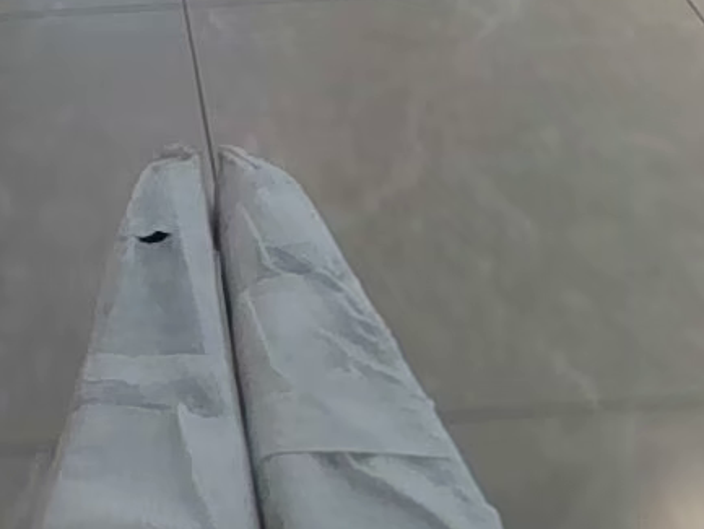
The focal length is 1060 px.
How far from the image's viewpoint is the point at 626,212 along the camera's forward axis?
1.116m

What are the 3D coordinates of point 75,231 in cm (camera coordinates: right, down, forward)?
(-26.7, -3.1, 99.9)

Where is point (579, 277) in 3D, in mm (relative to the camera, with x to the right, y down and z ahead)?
(201, 11, 1046)

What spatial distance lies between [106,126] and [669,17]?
0.687 meters

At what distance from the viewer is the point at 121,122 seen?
3.653 ft

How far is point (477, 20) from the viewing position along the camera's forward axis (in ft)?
4.303

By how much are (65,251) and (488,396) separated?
0.401m

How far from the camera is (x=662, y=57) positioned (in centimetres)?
129.6

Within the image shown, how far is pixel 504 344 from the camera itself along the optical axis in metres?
0.979

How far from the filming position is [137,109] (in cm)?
113.3

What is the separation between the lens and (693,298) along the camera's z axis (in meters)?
1.049

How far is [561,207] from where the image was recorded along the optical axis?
1.108 m

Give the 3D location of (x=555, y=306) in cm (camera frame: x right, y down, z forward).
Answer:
(17.4, 3.7, 101.7)

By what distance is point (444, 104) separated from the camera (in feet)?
3.922

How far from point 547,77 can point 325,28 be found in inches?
9.94
